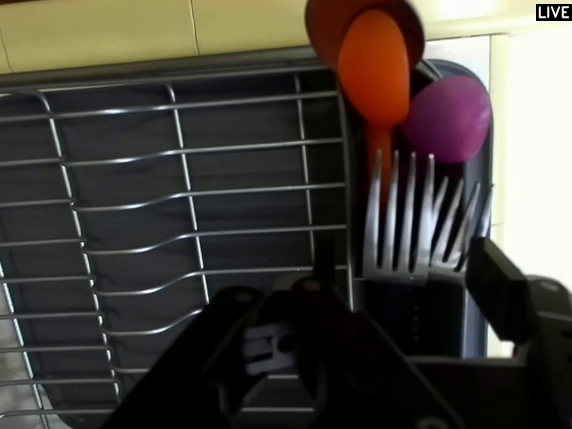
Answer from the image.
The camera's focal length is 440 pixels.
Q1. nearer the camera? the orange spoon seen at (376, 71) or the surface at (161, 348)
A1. the orange spoon seen at (376, 71)

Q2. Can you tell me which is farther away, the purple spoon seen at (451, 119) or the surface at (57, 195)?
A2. the surface at (57, 195)

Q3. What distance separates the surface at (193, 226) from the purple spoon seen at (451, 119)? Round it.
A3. 22 cm

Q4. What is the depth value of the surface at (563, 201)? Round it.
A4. 34 cm

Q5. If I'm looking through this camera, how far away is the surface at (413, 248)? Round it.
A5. 18 cm

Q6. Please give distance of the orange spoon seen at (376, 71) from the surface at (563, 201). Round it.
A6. 26 cm

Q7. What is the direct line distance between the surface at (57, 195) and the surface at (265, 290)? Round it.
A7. 17 cm

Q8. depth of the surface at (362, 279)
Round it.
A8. 21 cm

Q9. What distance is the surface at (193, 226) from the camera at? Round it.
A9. 33 cm

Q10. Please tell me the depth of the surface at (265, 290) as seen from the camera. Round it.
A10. 33 cm

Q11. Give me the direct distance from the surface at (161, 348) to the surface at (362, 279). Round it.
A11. 22 cm

